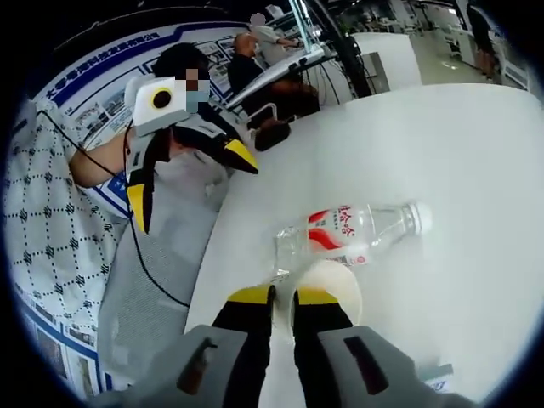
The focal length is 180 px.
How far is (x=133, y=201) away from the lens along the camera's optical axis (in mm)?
128

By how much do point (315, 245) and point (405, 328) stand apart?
0.400 feet

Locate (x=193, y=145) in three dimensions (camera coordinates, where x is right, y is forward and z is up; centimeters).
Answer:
(-11.3, 20.6, 8.0)

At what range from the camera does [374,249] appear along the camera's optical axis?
13.5 centimetres

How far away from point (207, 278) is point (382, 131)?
0.40 meters

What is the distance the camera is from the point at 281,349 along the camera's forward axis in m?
0.15

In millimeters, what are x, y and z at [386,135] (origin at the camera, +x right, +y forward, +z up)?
(177, 244, 119)

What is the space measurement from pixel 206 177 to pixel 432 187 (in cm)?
60.1

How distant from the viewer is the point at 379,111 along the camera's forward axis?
0.29 m

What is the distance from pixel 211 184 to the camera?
1.897 ft

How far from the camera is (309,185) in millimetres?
275

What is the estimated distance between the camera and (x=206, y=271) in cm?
29.0

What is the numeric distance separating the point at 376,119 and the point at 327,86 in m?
1.30

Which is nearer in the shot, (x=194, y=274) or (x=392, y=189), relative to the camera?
(x=392, y=189)

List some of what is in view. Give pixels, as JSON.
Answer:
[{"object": "clear plastic bottle", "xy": [357, 229]}, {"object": "white table", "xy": [467, 144]}, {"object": "patterned shirt", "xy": [51, 212]}, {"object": "translucent cup", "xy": [338, 291]}]

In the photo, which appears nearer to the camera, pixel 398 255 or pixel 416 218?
pixel 416 218

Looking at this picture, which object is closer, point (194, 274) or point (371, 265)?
point (371, 265)

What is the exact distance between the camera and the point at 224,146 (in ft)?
0.62
